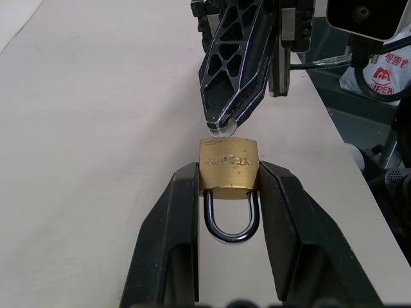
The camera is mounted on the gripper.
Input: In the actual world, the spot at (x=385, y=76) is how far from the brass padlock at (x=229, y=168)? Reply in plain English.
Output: Approximately 101.6 cm.
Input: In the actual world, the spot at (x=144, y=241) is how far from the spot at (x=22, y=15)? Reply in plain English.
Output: Approximately 42.4 cm.
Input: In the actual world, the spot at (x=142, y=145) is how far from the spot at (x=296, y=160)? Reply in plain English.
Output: Approximately 14.8 cm.
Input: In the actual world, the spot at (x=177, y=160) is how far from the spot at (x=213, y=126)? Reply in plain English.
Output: Approximately 14.0 cm.
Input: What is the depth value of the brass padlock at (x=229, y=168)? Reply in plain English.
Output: I'd say 9.5 cm.
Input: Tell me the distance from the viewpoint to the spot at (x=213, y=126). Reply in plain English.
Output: That's 9.4 cm.
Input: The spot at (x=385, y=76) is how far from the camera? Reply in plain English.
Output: Around 86.0 cm.
